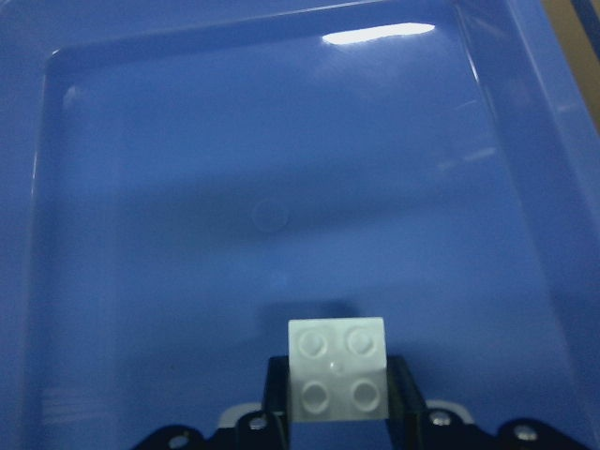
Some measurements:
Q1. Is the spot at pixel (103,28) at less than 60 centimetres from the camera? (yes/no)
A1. yes

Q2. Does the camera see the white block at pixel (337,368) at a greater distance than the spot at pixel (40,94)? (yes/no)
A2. no

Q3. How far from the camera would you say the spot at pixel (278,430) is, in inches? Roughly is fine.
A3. 4

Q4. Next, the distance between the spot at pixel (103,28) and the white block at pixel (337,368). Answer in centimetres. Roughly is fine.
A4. 20

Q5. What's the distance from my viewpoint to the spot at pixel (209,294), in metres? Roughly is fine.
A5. 0.18

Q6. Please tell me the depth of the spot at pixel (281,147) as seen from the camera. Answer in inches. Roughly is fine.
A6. 8

